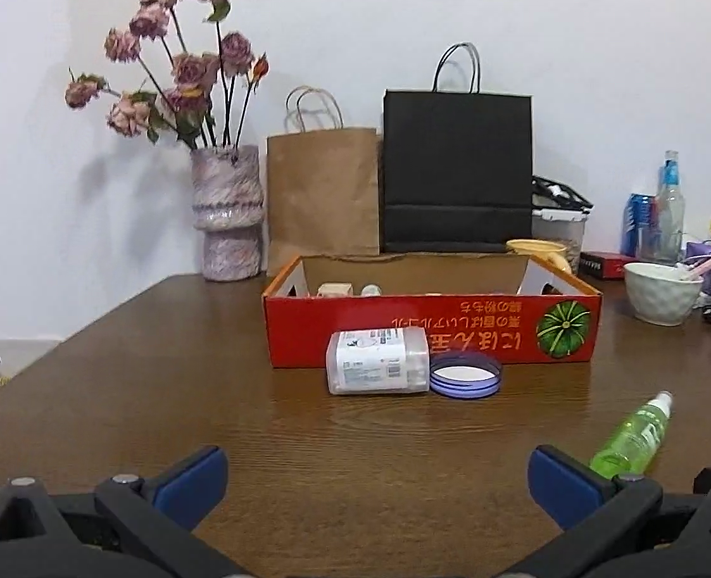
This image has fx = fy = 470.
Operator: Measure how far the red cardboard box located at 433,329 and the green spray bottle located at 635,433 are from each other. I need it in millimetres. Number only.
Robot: 215
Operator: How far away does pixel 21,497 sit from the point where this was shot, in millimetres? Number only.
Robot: 71
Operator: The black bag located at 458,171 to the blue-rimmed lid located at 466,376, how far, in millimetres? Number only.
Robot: 471
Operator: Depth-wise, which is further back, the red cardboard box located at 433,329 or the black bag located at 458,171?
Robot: black bag
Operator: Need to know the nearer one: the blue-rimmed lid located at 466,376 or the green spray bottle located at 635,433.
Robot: green spray bottle
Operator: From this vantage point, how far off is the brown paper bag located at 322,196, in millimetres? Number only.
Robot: 828
